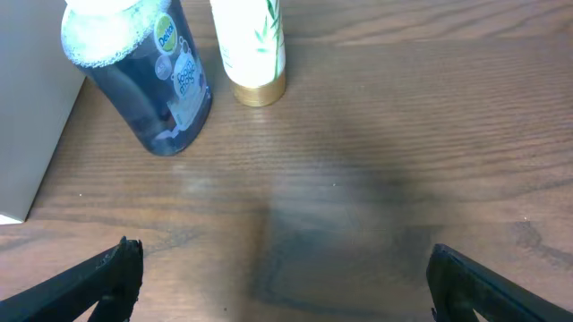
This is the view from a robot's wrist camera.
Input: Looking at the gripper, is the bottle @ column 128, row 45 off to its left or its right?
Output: left
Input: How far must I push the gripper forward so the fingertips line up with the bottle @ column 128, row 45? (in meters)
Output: 0.090 meters
